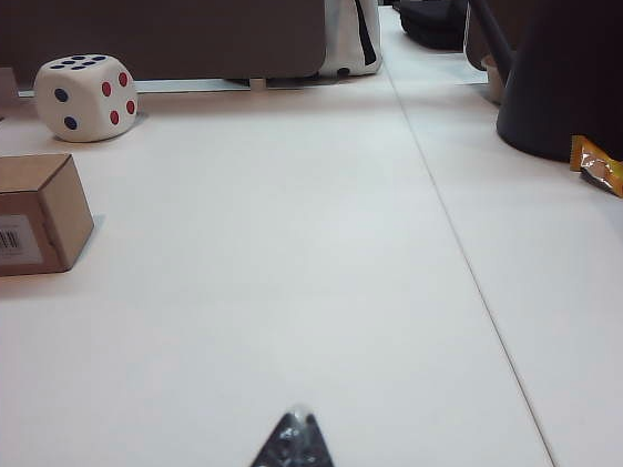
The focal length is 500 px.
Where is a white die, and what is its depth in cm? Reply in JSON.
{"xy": [84, 92], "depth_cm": 54.8}
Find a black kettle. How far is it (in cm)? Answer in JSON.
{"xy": [574, 77], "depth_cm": 48.6}
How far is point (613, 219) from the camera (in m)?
0.424
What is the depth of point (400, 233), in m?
0.408
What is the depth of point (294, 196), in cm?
46.5
